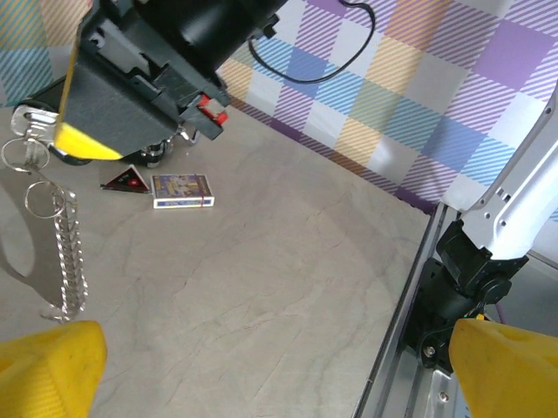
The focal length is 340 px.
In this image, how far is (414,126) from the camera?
0.706m

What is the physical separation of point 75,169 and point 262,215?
292 millimetres

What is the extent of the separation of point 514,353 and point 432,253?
57.3cm

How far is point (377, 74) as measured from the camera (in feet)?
2.291

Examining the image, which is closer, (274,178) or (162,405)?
(162,405)

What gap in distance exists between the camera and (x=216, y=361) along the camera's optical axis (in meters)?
0.356

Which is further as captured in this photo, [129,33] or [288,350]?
[288,350]

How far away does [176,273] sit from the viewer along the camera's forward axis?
42.3 cm

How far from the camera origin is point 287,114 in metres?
0.848

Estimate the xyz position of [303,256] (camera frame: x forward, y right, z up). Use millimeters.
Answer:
(506, 44, -68)

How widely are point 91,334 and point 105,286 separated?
1.097 feet

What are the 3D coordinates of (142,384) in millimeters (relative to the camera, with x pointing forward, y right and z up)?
(321, -124, -165)

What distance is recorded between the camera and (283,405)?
34.1 centimetres

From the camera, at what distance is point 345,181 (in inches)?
27.45

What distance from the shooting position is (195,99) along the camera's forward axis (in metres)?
0.160

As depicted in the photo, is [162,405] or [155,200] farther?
[155,200]

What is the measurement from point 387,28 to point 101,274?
0.649 metres

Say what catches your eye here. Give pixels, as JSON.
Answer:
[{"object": "chain", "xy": [70, 252]}]
